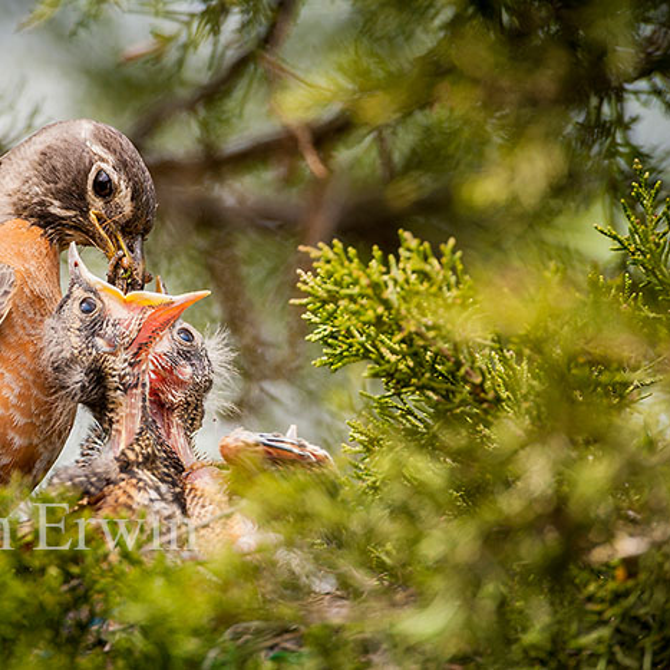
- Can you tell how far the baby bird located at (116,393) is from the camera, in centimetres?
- 36.8cm
